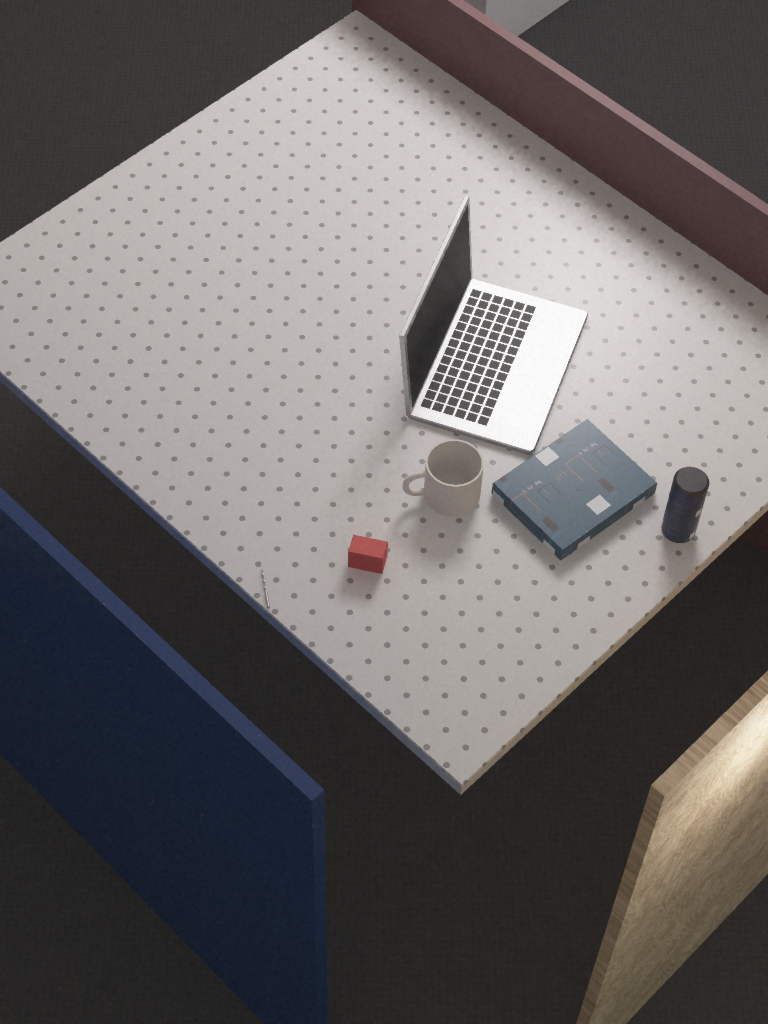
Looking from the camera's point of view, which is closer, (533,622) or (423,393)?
(533,622)

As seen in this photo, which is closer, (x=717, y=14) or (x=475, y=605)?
(x=475, y=605)

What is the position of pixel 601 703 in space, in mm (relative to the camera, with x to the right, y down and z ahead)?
(397, 350, 3393)

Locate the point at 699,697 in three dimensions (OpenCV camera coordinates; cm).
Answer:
(57.8, 34.0, 340.5)

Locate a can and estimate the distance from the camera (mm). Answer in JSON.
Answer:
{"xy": [685, 504], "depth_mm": 2743}

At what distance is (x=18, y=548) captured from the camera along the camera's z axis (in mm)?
2414

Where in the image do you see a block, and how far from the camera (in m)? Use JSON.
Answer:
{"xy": [367, 554], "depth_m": 2.758}

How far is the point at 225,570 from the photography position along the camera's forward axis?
2.79 m

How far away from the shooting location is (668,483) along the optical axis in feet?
9.50

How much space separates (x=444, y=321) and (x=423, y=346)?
106 mm

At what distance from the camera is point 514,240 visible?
317.5 centimetres

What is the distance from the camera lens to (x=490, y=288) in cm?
309.7

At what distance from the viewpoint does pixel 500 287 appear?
3.10m

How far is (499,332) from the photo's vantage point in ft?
9.99

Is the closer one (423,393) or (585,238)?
(423,393)

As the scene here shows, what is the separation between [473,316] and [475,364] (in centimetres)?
10.1

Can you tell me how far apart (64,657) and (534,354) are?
93.7cm

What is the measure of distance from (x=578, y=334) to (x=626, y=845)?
898mm

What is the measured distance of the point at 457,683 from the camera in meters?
2.69
